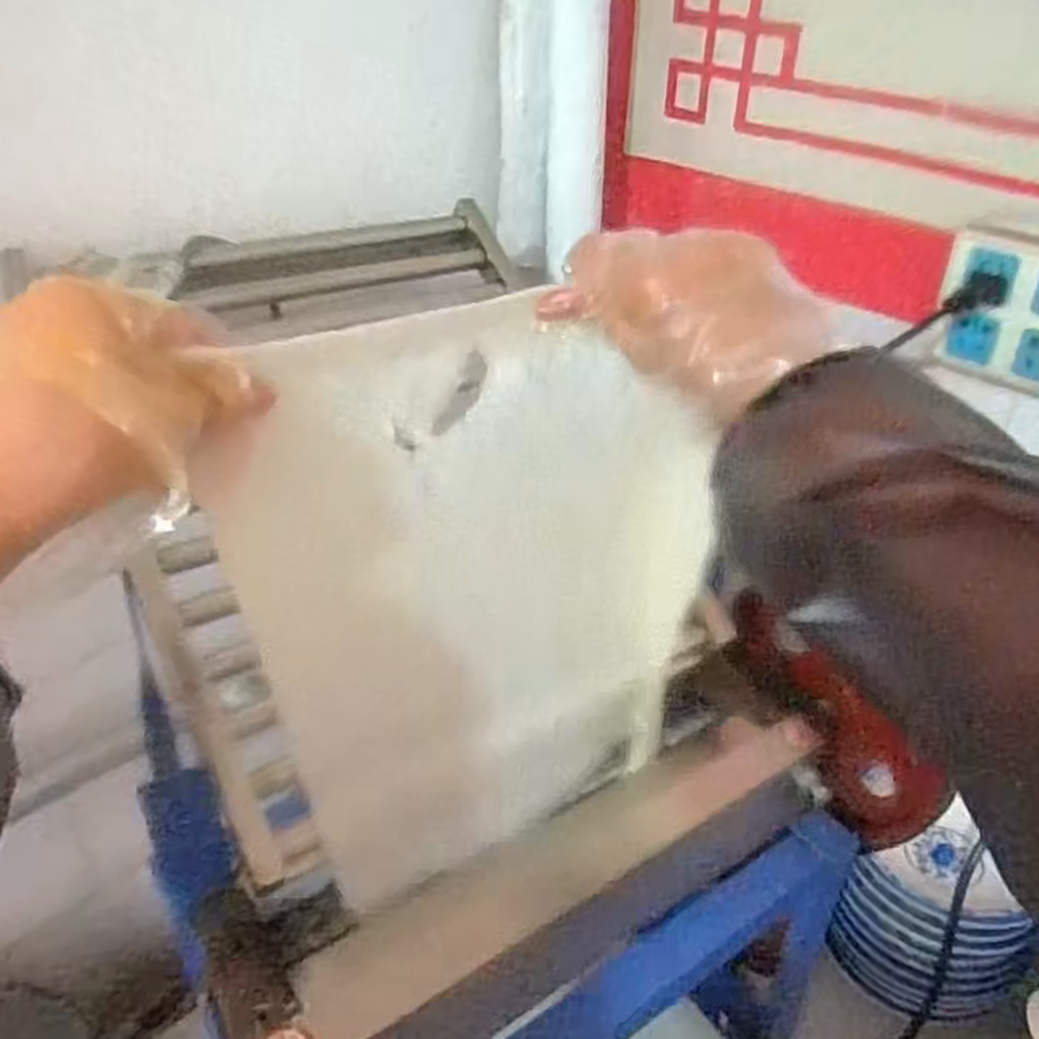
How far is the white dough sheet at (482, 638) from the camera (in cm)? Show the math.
Edges: (269, 340), (455, 868)
Actual size ~ 28.7 cm
Size in the image = sqrt((455 - 269)**2 + (868 - 340)**2) = 560 px
Focal length ~ 890 px
Depth = focal length * actual size / size in the image = 890 * 28.7 / 560 = 45.6 cm
